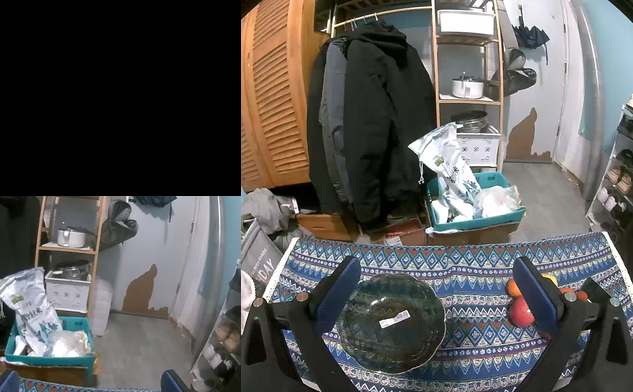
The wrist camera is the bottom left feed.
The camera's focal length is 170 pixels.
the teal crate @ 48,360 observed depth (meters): 0.54
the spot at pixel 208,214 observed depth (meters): 1.42
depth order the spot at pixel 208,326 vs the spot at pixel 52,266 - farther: spot at pixel 208,326
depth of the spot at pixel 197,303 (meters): 1.62
